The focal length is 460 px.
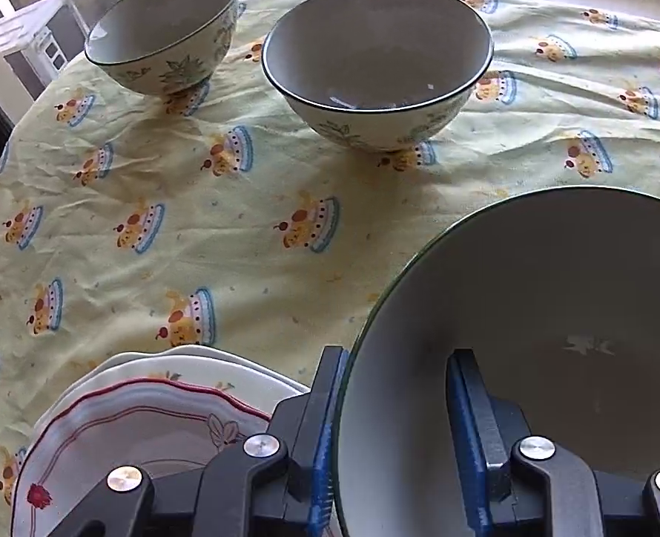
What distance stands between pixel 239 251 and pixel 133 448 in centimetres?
12.7

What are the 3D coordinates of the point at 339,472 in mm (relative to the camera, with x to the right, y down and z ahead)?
(1, 42, 89)

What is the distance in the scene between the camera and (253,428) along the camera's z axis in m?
0.166

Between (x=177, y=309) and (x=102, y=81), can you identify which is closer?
(x=177, y=309)

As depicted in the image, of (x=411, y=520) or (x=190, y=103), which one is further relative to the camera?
(x=190, y=103)

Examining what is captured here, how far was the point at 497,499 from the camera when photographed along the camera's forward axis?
0.068m

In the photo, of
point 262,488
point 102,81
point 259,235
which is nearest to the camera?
point 262,488

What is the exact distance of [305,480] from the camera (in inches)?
2.96

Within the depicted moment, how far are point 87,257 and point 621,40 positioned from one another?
0.454 metres

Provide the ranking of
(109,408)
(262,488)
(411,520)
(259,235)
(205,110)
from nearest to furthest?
1. (262,488)
2. (411,520)
3. (109,408)
4. (259,235)
5. (205,110)

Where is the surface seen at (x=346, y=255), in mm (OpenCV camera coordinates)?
(9, -7, 249)

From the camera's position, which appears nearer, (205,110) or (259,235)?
(259,235)

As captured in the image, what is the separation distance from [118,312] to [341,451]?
21.1 cm

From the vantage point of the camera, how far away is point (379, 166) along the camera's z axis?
0.274 m

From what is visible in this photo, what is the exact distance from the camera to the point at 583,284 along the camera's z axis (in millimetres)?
115

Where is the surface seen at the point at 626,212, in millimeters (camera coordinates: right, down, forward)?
(80, -15, 105)

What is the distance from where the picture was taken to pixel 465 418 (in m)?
0.087

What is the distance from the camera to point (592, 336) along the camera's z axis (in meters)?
0.117

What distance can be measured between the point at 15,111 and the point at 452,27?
3.912 feet

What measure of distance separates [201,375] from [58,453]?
0.085m

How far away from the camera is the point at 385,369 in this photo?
102 millimetres

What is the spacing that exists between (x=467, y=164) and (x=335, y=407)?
0.209 meters

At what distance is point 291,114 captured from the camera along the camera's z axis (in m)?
0.300
